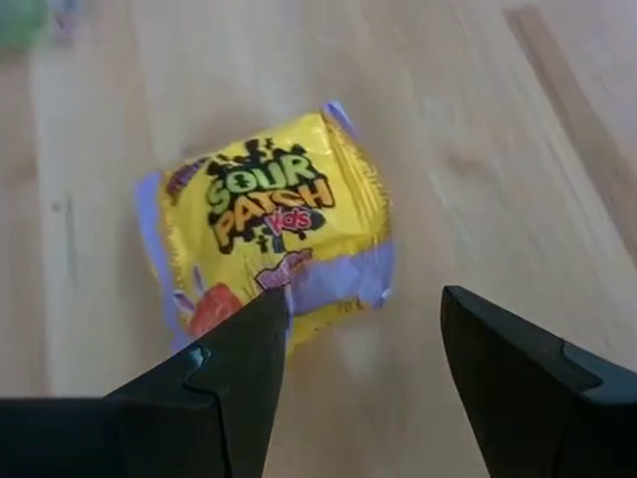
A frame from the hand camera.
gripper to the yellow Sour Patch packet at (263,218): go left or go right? Left.
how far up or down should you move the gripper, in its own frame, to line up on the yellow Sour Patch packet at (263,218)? Up 1.8 cm.
